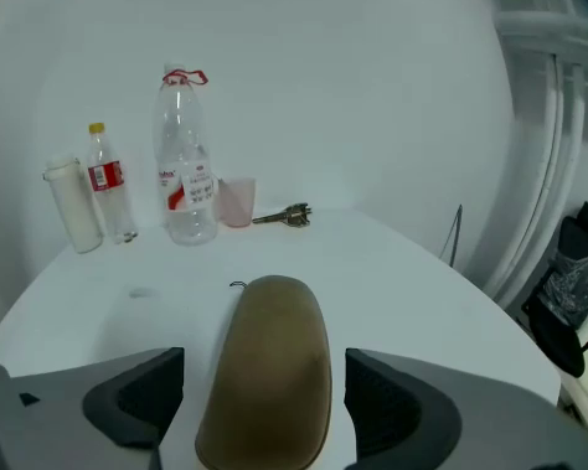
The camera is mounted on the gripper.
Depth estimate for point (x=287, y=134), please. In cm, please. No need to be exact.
41 centimetres
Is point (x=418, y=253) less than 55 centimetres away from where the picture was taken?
yes
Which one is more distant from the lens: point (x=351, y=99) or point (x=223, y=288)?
point (x=351, y=99)
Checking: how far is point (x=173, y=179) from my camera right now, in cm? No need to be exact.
25 centimetres
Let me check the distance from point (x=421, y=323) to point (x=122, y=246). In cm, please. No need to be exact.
53 centimetres
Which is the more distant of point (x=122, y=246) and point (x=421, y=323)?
point (x=122, y=246)
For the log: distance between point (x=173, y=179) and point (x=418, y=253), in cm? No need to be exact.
48 centimetres
